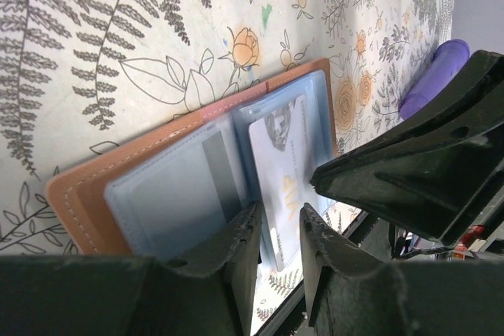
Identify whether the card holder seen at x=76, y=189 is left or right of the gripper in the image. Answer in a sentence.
With respect to the fingers, the card holder seen at x=76, y=189 is located on the left.
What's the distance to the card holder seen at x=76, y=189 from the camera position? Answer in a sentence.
The card holder seen at x=76, y=189 is at a depth of 8.5 cm.
